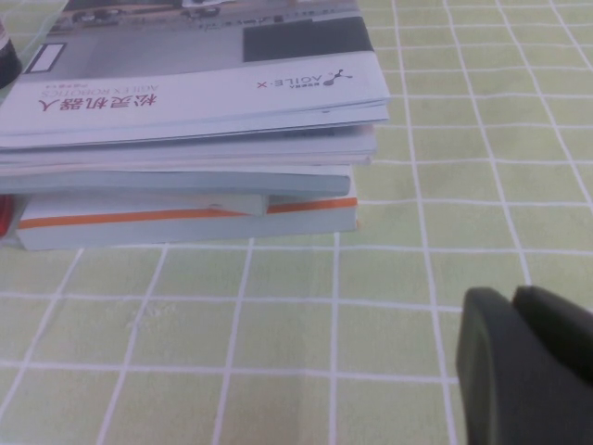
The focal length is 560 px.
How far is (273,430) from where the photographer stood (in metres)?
0.229

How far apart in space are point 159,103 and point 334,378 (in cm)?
17.2

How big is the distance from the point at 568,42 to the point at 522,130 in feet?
0.470

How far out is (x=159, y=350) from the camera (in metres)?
0.261

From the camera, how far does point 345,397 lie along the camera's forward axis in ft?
0.781

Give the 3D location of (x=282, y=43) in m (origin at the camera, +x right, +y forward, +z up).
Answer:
(-0.004, 0.346, 0.114)

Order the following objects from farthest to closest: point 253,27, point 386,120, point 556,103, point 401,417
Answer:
point 556,103 > point 253,27 > point 386,120 > point 401,417

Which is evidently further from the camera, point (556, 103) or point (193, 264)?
point (556, 103)

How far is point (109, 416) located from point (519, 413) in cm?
20.5

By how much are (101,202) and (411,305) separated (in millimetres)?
175

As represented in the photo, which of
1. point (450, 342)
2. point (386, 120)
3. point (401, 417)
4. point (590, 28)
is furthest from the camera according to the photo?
point (590, 28)

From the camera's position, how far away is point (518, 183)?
0.336 metres

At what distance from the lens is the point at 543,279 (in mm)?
280

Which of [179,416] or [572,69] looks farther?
[572,69]

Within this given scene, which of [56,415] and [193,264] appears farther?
[193,264]

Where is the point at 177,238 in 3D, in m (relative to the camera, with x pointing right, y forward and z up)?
(-0.063, 0.314, -0.006)

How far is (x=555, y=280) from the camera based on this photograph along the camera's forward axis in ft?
0.917

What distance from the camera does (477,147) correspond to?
0.365 metres

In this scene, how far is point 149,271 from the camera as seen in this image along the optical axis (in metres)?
0.299

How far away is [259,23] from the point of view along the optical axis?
0.370m

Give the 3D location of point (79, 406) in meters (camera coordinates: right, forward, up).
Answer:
(-0.090, 0.242, -0.076)

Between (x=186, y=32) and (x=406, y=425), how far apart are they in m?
0.276

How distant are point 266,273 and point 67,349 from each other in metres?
0.102
